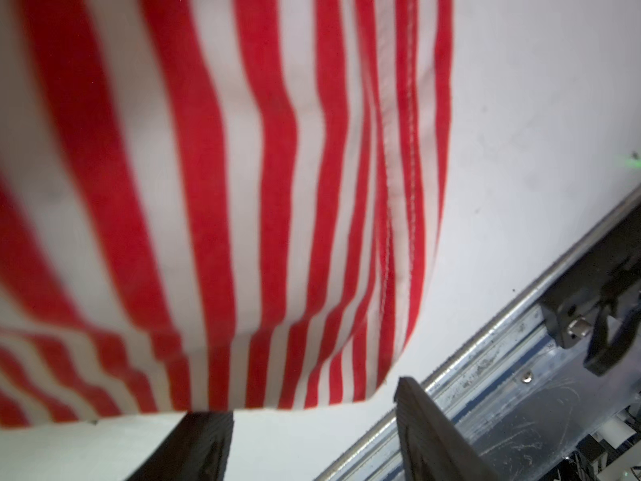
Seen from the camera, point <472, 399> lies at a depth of 0.189 meters.
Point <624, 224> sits 0.150 meters from the camera.
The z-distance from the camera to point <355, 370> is 0.125 meters.
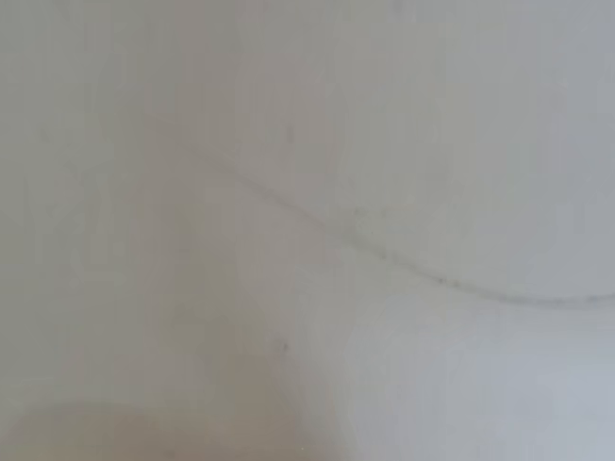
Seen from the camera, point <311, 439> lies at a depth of 0.099 meters.
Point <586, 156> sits 0.099 meters from the camera.
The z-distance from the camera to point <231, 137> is 0.095 meters.
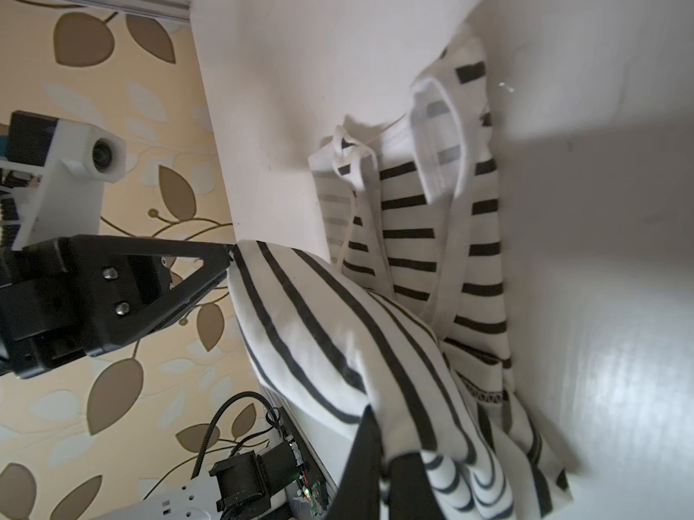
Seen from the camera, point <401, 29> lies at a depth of 0.143 meters.
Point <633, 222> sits 0.082 meters from the camera.
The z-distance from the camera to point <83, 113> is 0.583 meters.
